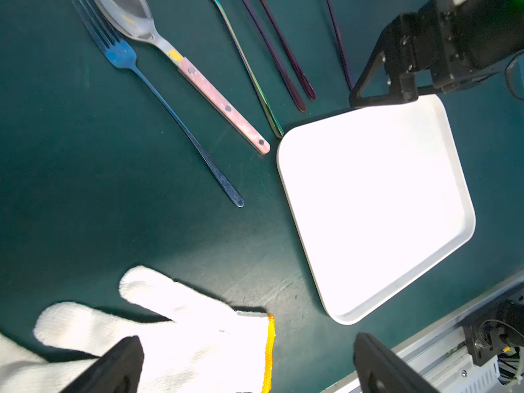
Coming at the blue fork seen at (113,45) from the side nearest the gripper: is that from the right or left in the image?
right
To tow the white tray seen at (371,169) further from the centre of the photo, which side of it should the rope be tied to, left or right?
right
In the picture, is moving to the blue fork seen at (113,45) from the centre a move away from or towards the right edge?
away from
